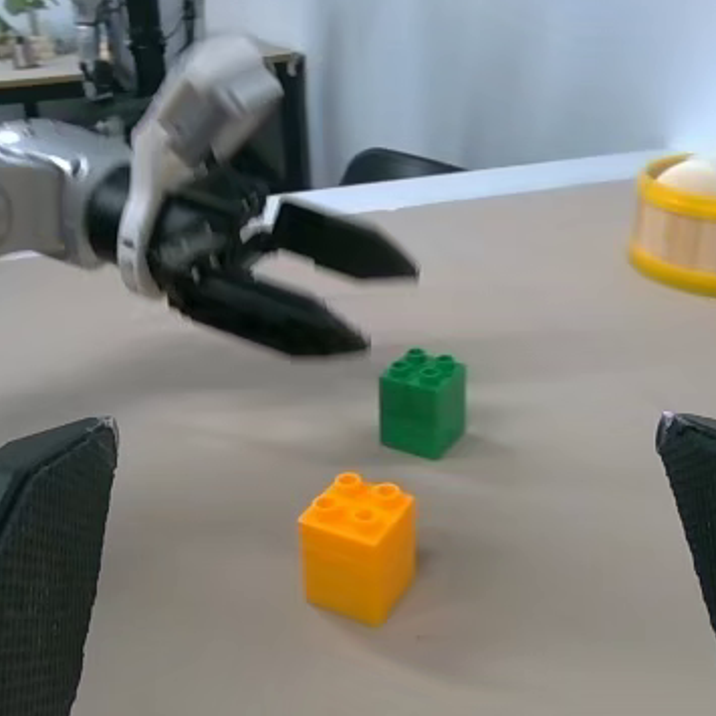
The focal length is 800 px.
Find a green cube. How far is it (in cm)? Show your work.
Location: (424, 386)
Edges: (422, 349), (422, 456)
Size in the image = 456 − 349 = 107 px
Actual size ≈ 4.9 cm
Depth = focal length × actual size ÷ size in the image = 800 × 4.9 ÷ 107 = 36.6 cm
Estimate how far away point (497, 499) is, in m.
0.331
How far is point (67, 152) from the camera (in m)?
0.373
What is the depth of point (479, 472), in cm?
34.9
